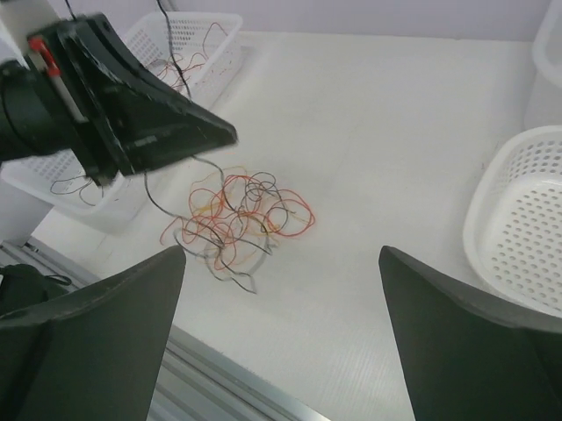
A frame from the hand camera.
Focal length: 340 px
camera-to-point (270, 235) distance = 22.6 inches
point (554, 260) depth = 16.7 inches
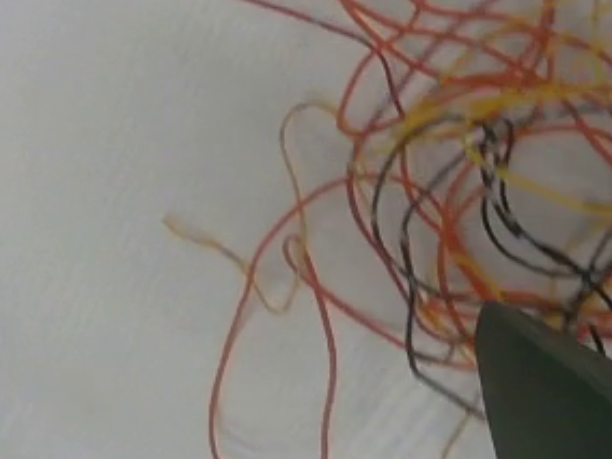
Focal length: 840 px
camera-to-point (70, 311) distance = 11.9 inches
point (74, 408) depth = 12.0 inches
